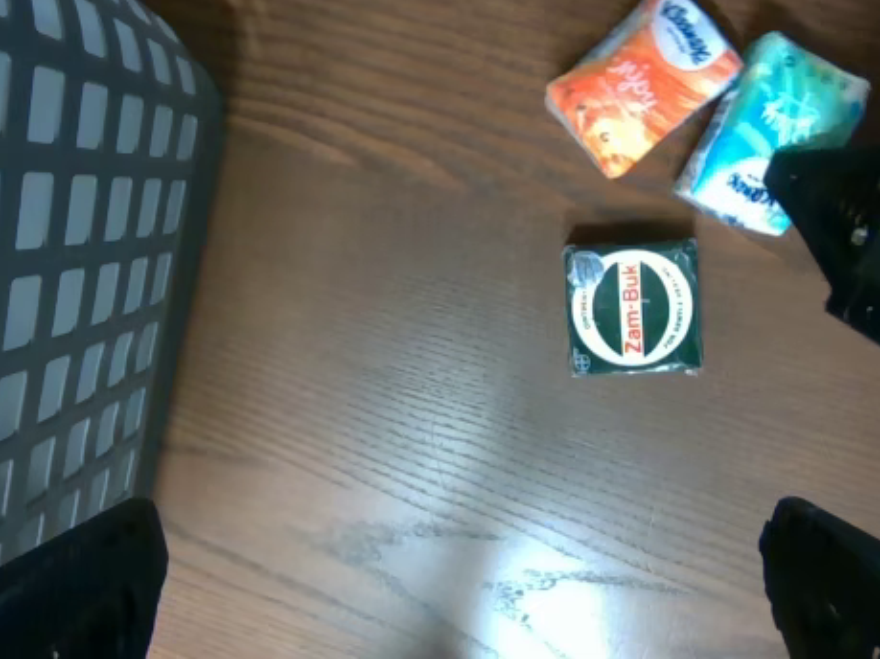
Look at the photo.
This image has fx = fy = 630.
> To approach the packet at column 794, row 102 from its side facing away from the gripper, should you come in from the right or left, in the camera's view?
right
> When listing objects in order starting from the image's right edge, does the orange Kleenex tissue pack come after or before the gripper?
before
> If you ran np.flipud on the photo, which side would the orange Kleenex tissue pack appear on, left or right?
right
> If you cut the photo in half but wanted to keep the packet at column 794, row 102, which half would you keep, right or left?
right
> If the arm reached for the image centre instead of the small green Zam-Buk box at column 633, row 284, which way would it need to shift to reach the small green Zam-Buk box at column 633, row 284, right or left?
right
